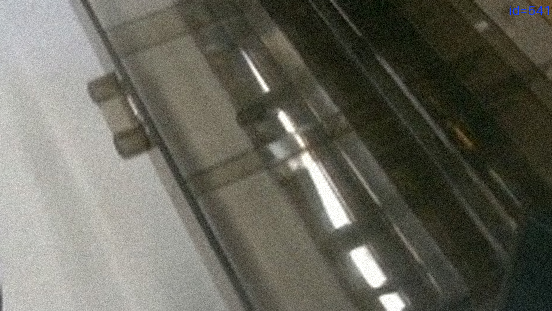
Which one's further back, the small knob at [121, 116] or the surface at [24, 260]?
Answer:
The surface at [24, 260]
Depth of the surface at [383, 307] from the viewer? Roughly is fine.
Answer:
24 centimeters
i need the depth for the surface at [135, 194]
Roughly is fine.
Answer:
25 centimeters
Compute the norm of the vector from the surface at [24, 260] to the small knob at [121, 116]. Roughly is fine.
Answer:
10 centimeters
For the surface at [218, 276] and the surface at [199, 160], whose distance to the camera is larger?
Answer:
The surface at [199, 160]
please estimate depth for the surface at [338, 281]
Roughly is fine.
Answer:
25 centimeters
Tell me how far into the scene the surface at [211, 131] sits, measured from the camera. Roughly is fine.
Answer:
28 centimeters
